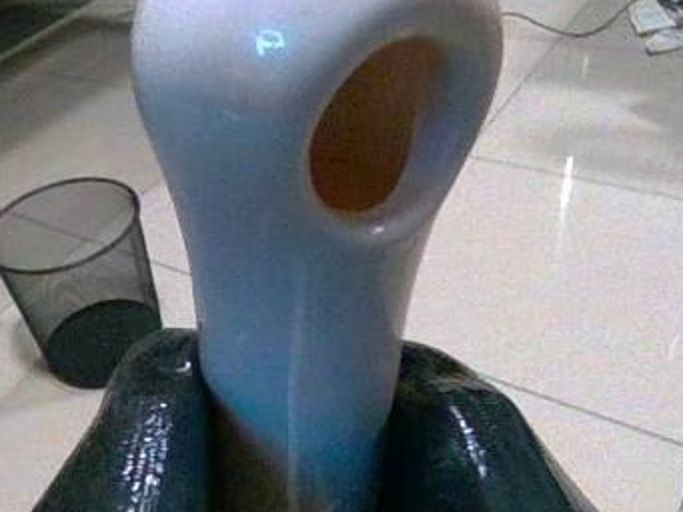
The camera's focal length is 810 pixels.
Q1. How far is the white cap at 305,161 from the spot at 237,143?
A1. 0.5 cm

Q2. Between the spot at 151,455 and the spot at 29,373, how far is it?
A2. 125.6 cm

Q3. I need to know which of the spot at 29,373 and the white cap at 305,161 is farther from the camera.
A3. the spot at 29,373

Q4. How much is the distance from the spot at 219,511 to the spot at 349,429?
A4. 1.9 cm

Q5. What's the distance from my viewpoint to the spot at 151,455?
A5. 6.7 cm

